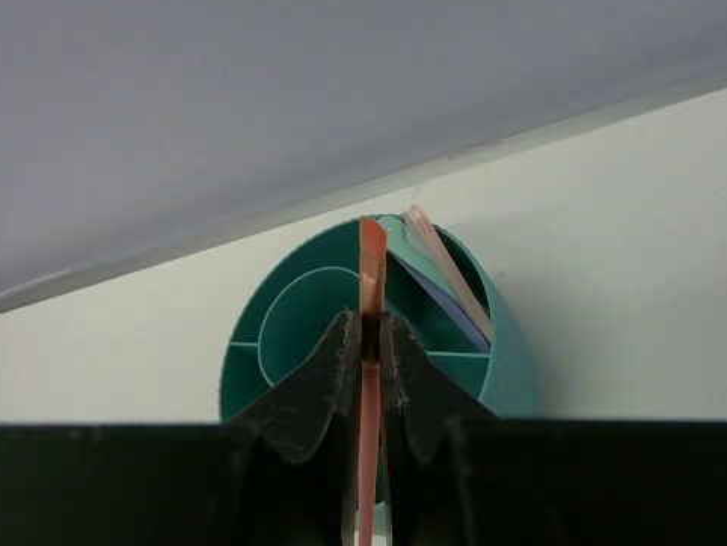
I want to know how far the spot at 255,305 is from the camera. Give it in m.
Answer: 0.328
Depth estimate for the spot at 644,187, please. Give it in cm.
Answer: 34.7
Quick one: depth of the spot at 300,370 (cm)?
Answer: 10.4
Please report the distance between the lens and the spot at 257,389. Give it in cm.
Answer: 32.5
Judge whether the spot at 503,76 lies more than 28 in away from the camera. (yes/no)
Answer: No
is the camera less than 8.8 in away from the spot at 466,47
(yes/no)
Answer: No
